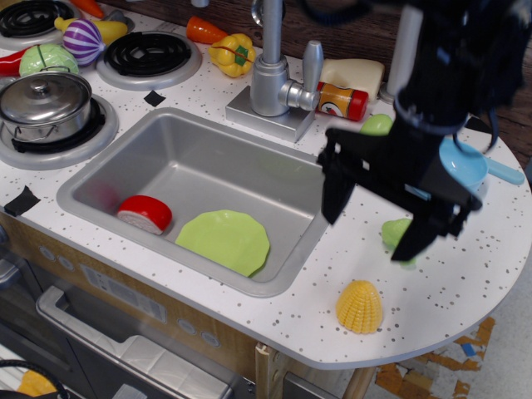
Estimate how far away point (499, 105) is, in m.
0.262
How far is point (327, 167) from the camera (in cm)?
33.3
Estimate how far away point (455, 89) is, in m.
0.245
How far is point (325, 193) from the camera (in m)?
0.335
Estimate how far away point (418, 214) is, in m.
0.316
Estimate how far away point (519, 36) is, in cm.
22.2
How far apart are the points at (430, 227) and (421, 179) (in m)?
0.030
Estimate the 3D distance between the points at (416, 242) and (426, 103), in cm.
9.6
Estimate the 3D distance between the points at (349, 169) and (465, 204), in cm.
7.3
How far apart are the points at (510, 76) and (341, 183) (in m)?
0.116
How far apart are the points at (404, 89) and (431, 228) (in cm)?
8.5
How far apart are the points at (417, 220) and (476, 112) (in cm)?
8.1
